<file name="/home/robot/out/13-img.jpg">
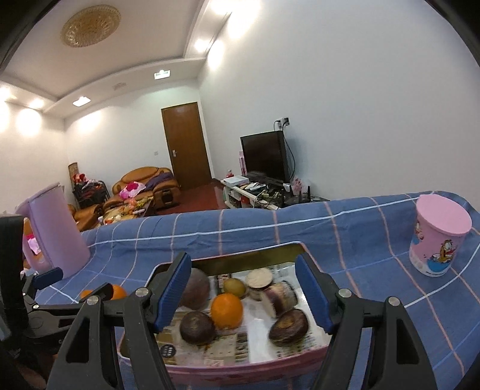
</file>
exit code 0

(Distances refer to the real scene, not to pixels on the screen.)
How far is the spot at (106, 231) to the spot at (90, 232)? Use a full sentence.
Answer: A string stretched from the spot at (106, 231) to the spot at (90, 232) would measure 0.109 m.
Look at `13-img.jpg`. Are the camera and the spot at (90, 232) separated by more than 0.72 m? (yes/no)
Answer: no
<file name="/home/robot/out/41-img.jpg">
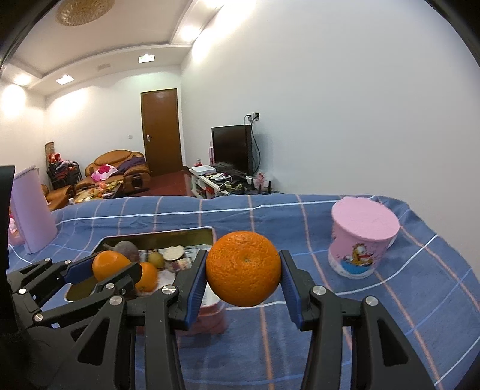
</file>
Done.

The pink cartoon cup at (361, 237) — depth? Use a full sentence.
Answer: The distance from the camera to the pink cartoon cup at (361, 237) comes out to 0.177 m.
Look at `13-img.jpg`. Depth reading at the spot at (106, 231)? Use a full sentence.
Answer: The range from the camera to the spot at (106, 231) is 0.364 m.
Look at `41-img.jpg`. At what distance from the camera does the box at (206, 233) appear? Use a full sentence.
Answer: The camera depth at the box at (206, 233) is 0.280 m.
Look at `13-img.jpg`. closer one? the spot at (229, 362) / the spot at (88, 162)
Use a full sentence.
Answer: Looking at the spot at (229, 362) and the spot at (88, 162), the camera sits closer to the spot at (229, 362).
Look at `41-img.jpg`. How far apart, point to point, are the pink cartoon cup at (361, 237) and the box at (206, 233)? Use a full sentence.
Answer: The pink cartoon cup at (361, 237) and the box at (206, 233) are 0.218 m apart.
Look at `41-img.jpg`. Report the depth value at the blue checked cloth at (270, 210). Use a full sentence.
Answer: The distance between the lens and the blue checked cloth at (270, 210) is 0.313 m.
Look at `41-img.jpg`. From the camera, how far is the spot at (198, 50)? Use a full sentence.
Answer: The camera sees the spot at (198, 50) at a depth of 2.347 m.
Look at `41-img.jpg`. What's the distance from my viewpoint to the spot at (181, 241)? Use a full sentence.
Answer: Judging by eye, the spot at (181, 241) is 0.282 m from the camera.
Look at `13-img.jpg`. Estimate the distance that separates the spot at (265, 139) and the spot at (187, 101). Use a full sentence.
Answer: Measured point to point, the spot at (265, 139) and the spot at (187, 101) are 3.333 m apart.
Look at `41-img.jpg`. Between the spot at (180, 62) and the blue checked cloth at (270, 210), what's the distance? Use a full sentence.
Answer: Between the spot at (180, 62) and the blue checked cloth at (270, 210), the distance is 4.785 m.
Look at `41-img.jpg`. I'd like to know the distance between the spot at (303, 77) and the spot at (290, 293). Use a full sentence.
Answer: The straight-line distance between the spot at (303, 77) and the spot at (290, 293) is 1.334 m.
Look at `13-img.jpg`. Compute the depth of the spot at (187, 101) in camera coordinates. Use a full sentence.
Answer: The distance from the camera to the spot at (187, 101) is 3.834 m.
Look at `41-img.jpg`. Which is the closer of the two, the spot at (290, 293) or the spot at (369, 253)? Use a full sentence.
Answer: Between the spot at (290, 293) and the spot at (369, 253), the lens is nearest to the spot at (290, 293).
